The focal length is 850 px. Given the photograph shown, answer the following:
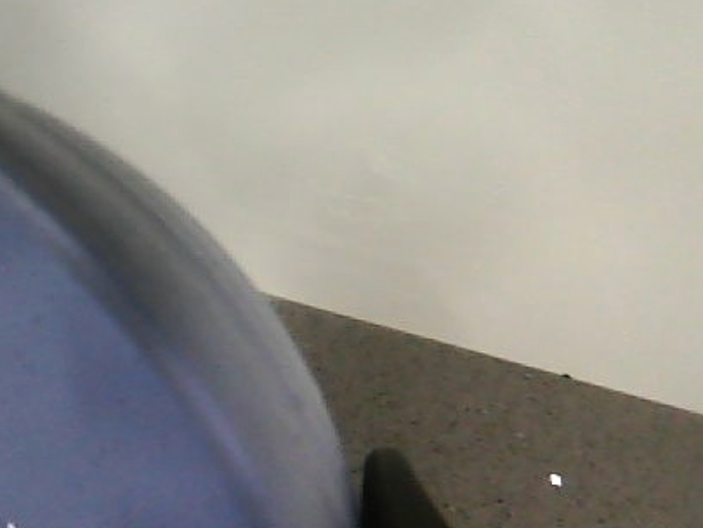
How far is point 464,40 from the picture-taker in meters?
0.300

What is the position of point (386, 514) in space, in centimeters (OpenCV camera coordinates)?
(0.4, 2.8, 9.3)

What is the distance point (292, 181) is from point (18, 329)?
221 mm

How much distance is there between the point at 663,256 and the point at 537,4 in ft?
0.466

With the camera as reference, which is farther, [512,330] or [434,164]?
[512,330]

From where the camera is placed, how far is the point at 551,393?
446mm

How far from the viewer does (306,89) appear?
1.065 ft

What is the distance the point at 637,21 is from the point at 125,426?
22.3 cm

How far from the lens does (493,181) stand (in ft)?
1.150

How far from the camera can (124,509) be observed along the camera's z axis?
15.0 cm

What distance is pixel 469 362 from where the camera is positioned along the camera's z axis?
0.443m

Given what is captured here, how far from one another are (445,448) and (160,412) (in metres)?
0.285

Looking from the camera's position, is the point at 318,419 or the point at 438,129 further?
the point at 438,129

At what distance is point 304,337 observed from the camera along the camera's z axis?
0.422 metres

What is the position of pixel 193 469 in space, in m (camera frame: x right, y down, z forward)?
(-0.026, 0.034, 0.139)

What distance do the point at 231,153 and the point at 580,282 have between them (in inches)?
6.70

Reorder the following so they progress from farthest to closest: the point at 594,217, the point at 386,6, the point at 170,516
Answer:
1. the point at 594,217
2. the point at 386,6
3. the point at 170,516

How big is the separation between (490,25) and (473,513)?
221mm

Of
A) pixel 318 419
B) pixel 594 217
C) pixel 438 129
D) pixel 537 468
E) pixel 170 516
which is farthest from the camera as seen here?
pixel 537 468

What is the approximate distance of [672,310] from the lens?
0.403 m

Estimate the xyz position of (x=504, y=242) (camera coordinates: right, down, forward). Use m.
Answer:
(0.068, -0.010, 0.380)

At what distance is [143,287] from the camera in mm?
74
